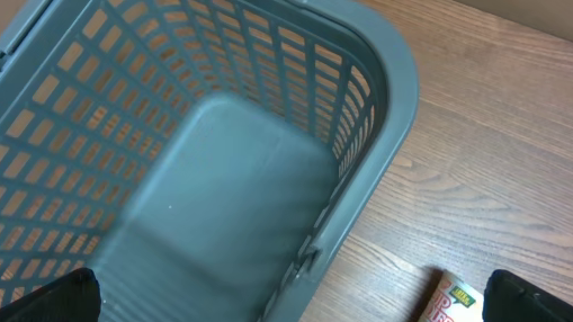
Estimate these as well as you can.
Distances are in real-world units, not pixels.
How far does point (396, 175) sit from point (414, 90)? Reply in plain English. Answer: Straight line: 28 cm.
Does point (438, 178) fall at a range of less than 81 cm from the camera? Answer: Yep
How far off is point (379, 128) from whoever took this picture? Reply in plain English. Answer: That's 23 cm.
How far from the camera would you say point (403, 198) is? Reply in plain English. Answer: 49 cm, roughly.
If I'm looking through this camera, how far away is point (414, 90)? Reply in plain English. Answer: I'd say 23 cm.
How far away from the viewer does point (480, 277) sit? Reply in plain English. Answer: Its depth is about 46 cm.
I'd like the distance from the camera to point (459, 150). Reply in plain English. Answer: That's 50 cm.
